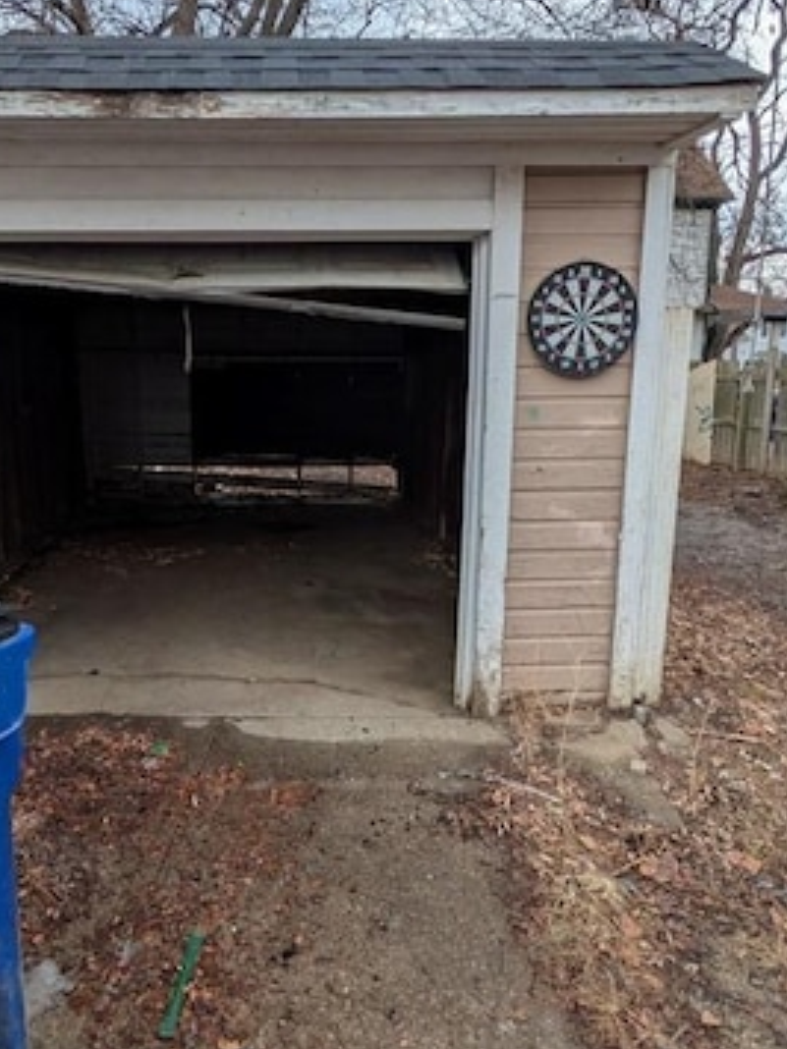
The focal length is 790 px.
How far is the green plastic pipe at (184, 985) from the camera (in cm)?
211.7
